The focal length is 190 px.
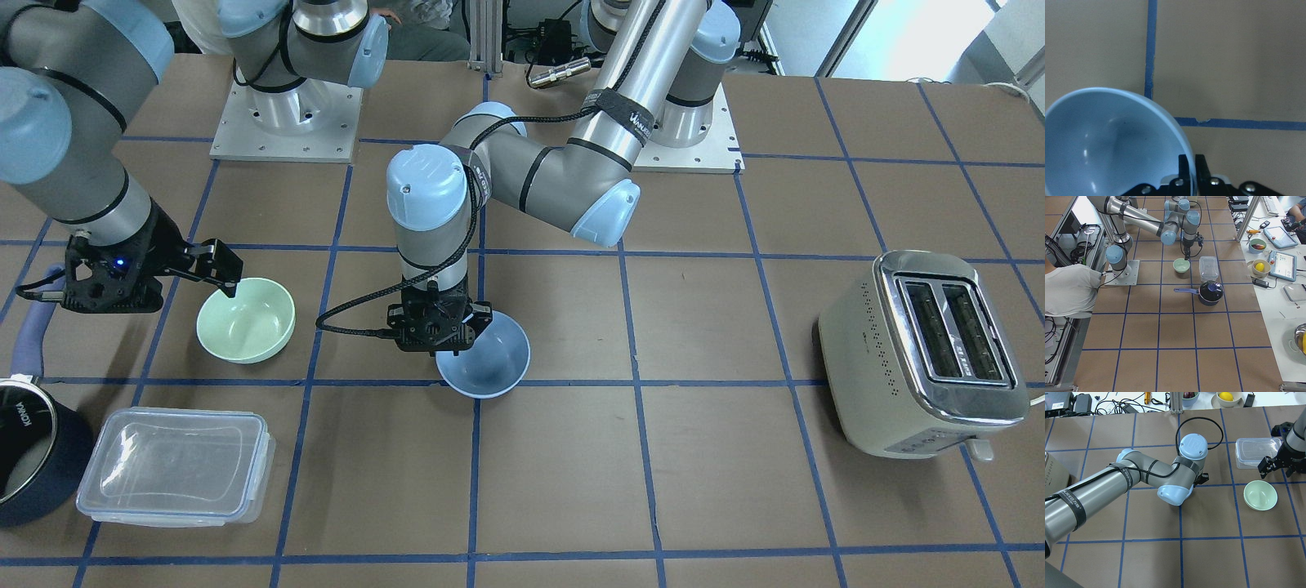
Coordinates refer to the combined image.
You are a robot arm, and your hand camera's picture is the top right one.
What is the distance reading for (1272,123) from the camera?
215mm

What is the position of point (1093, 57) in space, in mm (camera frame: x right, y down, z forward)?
(-95, -46, 213)

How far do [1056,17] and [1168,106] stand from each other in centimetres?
16.1

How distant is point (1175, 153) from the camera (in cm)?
19.2

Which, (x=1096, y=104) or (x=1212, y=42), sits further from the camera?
(x=1212, y=42)

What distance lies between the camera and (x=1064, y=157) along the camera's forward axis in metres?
0.180

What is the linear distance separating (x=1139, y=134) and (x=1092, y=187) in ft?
0.225

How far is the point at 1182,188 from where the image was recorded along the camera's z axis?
10.9 cm

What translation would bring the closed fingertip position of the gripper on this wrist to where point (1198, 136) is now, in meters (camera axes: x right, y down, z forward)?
(0.012, -0.015, 0.055)

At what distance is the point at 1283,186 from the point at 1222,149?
0.271 ft

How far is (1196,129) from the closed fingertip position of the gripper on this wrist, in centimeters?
6.0

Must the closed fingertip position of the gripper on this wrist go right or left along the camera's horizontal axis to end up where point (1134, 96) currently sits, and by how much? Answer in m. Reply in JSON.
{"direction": "left", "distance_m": 0.051}

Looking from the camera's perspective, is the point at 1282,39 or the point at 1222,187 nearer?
the point at 1222,187

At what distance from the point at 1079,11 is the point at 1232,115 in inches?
8.24

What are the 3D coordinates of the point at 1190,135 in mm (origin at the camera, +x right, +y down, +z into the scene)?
(15, 43, 215)

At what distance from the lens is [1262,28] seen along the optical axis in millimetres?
212

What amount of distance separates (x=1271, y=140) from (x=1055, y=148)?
0.224 meters

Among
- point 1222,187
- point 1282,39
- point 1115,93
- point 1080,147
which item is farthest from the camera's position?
point 1282,39

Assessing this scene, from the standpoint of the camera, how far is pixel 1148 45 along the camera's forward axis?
8.38 inches

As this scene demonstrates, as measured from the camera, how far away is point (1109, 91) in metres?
0.165

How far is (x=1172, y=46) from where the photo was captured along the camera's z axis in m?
0.213

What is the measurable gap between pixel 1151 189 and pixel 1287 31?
215 mm

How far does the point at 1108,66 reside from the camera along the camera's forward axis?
214mm

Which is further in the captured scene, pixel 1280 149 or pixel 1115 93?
pixel 1280 149

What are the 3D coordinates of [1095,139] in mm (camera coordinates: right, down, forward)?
(-86, 44, 198)

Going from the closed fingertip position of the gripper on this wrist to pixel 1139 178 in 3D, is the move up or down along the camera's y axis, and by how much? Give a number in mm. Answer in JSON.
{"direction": "down", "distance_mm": 29}

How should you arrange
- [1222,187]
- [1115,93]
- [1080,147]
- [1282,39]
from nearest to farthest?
1. [1222,187]
2. [1115,93]
3. [1080,147]
4. [1282,39]
